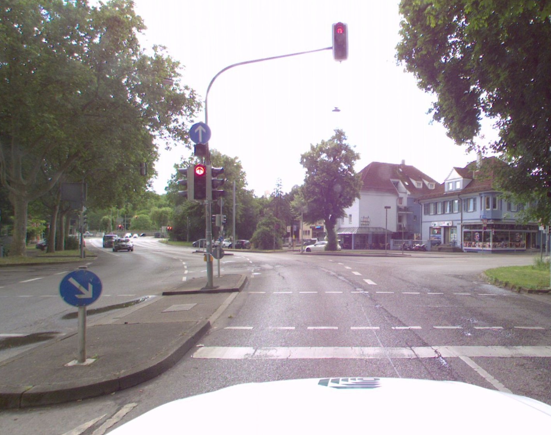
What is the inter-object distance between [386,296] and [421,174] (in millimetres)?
59031

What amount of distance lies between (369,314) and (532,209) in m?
9.85

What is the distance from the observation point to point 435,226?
49.0 metres

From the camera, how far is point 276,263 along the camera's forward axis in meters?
21.9

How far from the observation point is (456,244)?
44.8m

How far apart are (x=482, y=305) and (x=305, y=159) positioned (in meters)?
29.7

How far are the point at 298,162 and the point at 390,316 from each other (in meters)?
30.2

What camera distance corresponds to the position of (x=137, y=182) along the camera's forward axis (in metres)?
38.5

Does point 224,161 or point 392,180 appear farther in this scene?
point 224,161

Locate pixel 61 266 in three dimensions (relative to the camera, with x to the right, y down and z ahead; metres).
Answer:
(-11.53, 2.77, 23.54)

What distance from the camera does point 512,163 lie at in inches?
623

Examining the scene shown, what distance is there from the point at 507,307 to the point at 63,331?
28.2 ft

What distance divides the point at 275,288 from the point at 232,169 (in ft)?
210

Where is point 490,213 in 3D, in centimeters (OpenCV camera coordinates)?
(2440, -51, 3939)

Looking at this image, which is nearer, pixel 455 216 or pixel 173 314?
pixel 173 314

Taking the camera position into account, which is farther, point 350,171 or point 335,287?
point 350,171

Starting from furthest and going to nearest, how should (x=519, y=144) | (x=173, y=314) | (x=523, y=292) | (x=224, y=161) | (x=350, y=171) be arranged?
(x=224, y=161) > (x=350, y=171) > (x=519, y=144) > (x=523, y=292) > (x=173, y=314)

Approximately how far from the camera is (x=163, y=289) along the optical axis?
1211 cm

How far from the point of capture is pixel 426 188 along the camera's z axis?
5966cm

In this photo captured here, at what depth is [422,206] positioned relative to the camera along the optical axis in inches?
2035

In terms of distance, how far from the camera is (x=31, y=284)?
48.5ft

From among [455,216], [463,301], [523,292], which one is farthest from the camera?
[455,216]

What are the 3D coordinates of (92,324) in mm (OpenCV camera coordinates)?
(-3232, 1937, 7548)
